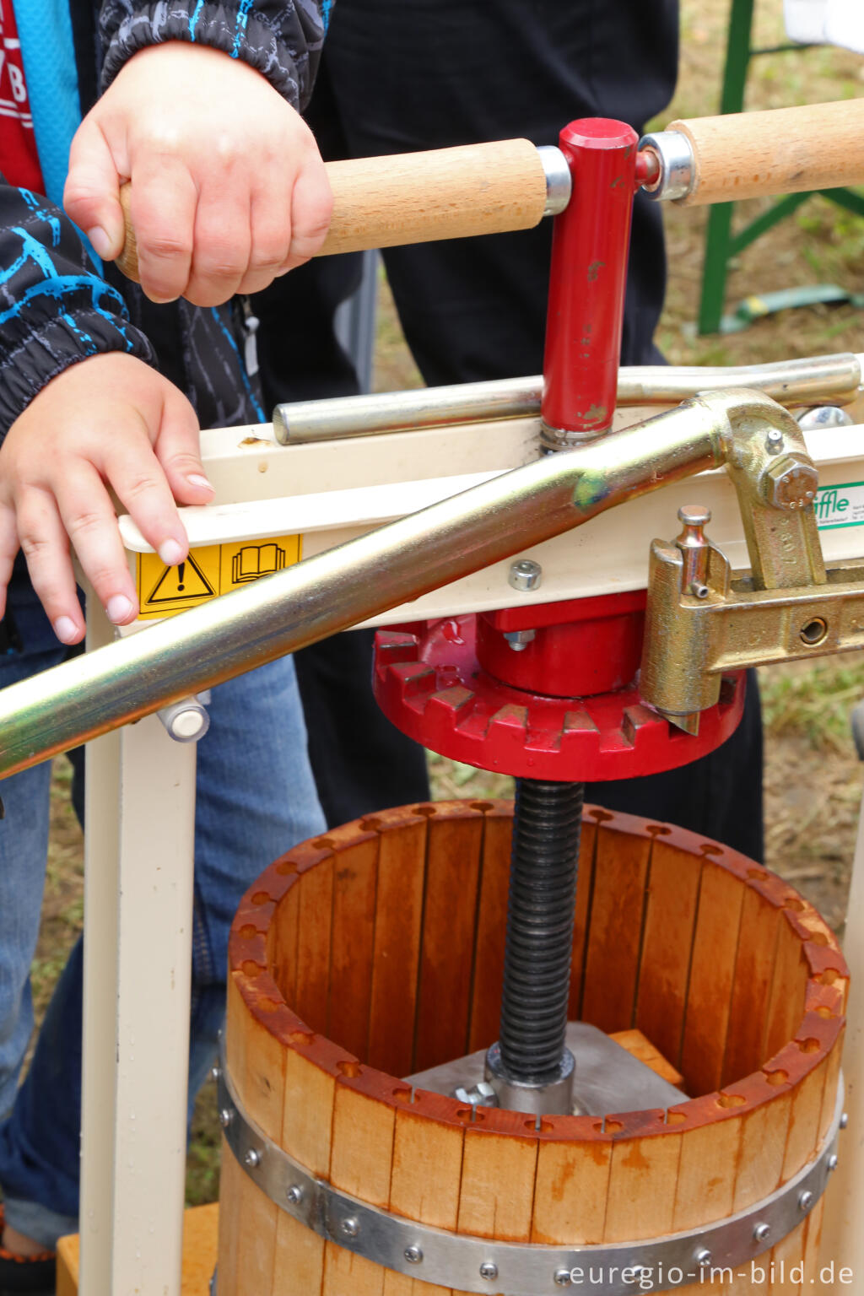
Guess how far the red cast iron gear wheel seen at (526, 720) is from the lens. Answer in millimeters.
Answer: I'd estimate 977 mm.
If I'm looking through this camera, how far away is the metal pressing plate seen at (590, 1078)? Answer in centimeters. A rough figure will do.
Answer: 115 cm or so.
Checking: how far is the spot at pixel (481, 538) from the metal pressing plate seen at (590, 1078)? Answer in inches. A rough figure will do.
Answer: They're about 14 in apart.
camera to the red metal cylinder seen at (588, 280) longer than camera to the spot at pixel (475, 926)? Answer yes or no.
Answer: no
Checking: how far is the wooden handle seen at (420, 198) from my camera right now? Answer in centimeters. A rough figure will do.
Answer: 89 cm or so.
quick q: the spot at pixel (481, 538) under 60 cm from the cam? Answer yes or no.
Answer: no
